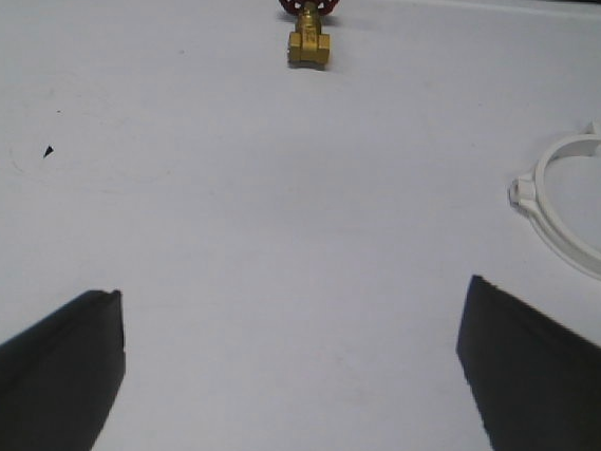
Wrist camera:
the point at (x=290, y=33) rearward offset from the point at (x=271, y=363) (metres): 0.120
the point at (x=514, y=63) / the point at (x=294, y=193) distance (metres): 0.253
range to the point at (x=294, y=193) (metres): 0.374
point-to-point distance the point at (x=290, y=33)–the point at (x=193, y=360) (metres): 0.276
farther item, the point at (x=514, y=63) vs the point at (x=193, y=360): point at (x=514, y=63)
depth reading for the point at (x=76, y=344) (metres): 0.086
